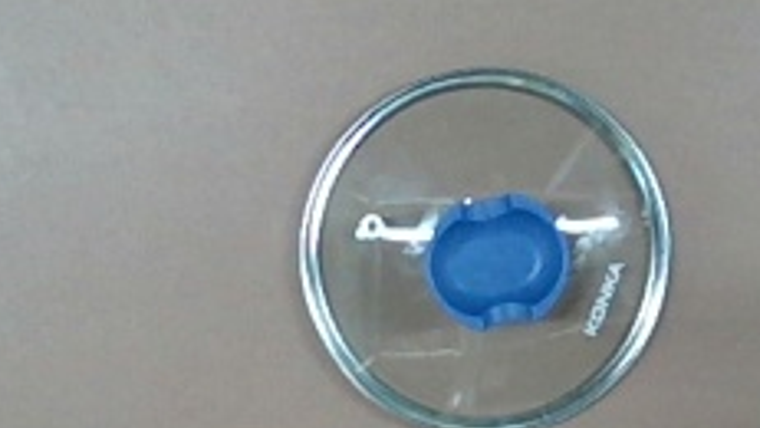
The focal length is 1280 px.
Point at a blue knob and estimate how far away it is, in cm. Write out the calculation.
Position in the image: (498, 251)
Opposite edges: (428, 275), (567, 249)
Size in the image = √((567 − 428)² + (275 − 249)²) = 141 px
Physical size ≈ 6.1 cm
Distance = focal length × physical size ÷ size in the image = 1280 × 6.1 ÷ 141 = 55.4 cm
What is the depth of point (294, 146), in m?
0.593
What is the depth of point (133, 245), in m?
0.596
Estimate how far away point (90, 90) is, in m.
0.586
